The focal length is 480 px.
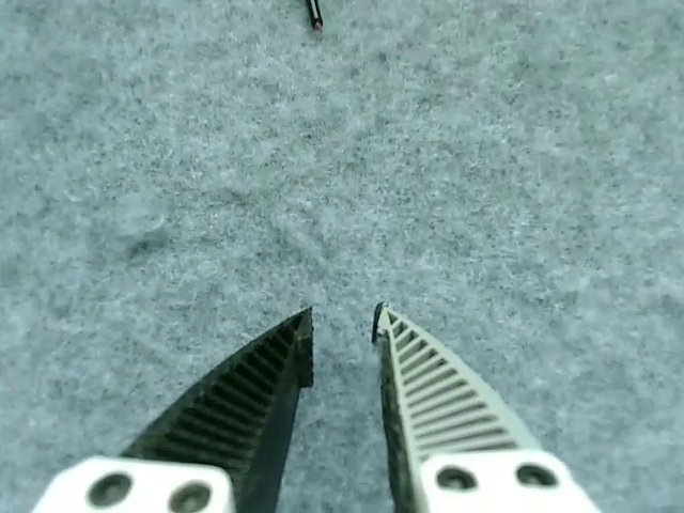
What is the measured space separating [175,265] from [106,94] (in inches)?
2.16

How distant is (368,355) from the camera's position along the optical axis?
0.446 feet

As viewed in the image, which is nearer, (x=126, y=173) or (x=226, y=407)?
(x=226, y=407)

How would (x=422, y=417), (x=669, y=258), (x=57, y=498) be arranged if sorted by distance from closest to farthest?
(x=57, y=498)
(x=422, y=417)
(x=669, y=258)

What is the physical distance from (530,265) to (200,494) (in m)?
0.10

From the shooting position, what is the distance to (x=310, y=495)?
0.438 feet

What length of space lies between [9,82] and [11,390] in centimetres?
9.0

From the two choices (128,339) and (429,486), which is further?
(128,339)

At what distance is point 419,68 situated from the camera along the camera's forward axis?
0.14 meters

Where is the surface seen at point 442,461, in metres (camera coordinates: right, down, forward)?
(0.016, 0.032, 0.076)

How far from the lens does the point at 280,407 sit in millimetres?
102

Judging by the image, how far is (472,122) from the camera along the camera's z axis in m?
0.14

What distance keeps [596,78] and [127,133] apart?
137 mm

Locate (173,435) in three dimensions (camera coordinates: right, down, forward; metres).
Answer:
(-0.030, 0.031, 0.085)

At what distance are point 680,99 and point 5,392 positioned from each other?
0.690 feet

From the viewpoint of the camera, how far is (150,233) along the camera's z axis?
0.14 m

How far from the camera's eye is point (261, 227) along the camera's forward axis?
139 mm

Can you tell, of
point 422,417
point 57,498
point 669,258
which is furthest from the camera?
point 669,258

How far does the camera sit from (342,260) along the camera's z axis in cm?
13.8

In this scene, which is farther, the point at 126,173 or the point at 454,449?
the point at 126,173

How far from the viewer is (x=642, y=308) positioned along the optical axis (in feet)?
0.44

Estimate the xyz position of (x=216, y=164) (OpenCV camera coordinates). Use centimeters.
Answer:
(-3.6, -2.7, 14.0)

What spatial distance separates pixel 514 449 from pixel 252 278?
83 millimetres
